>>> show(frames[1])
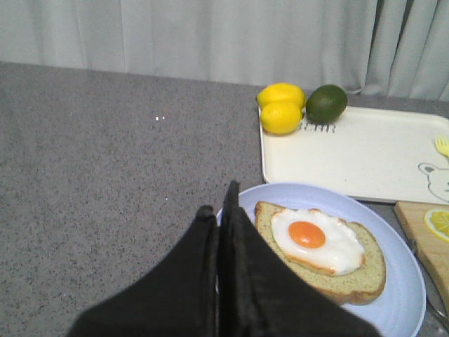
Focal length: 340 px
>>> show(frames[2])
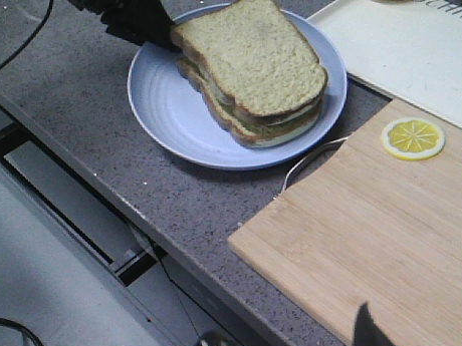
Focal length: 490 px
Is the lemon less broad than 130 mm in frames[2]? Yep
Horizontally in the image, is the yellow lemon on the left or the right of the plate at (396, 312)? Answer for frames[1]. Left
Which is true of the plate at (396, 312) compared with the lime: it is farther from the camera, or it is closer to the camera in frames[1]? Closer
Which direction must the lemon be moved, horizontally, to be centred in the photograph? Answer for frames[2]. Left
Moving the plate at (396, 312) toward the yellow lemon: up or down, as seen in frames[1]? Up
